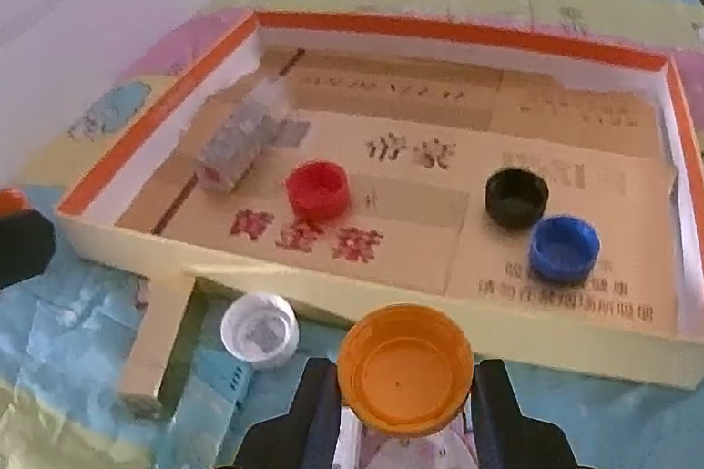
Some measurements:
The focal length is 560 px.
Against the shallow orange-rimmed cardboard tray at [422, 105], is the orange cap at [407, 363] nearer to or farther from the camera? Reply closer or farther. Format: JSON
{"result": "closer"}

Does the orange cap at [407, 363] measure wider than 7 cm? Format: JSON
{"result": false}

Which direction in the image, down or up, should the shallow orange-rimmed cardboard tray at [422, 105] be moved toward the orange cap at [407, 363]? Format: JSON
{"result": "down"}

